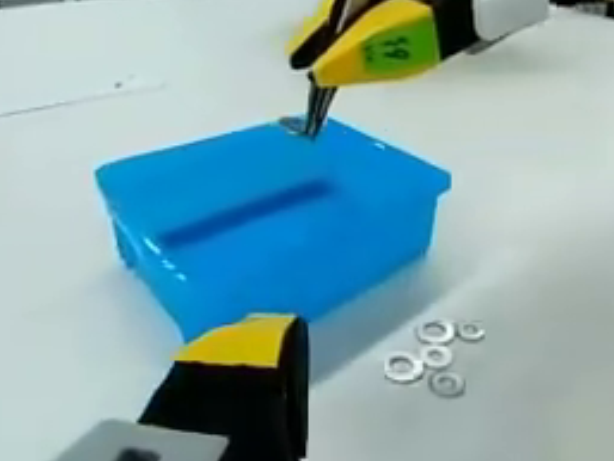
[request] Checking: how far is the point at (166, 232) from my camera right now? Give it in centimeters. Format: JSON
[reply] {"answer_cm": 30.0}
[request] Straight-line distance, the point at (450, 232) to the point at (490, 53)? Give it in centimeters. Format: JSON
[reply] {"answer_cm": 58.1}
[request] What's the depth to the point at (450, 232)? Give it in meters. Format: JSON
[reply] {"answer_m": 0.319}
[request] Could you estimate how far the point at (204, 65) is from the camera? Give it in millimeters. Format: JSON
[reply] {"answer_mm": 600}
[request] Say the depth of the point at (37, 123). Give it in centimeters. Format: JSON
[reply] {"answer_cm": 42.3}
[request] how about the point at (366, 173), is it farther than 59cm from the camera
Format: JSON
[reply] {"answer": false}
